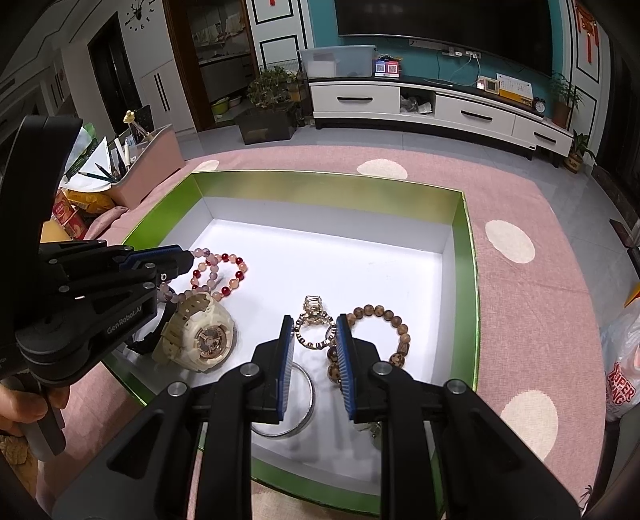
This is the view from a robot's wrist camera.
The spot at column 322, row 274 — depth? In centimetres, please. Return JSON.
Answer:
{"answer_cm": 22.0}
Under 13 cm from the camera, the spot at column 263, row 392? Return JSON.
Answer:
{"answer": true}
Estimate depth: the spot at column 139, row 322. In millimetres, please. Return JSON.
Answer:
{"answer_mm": 102}
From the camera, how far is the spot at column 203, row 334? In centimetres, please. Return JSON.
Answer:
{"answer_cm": 15.6}
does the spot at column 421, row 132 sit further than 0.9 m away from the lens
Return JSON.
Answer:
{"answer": true}
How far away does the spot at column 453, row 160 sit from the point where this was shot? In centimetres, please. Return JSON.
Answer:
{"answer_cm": 32.0}
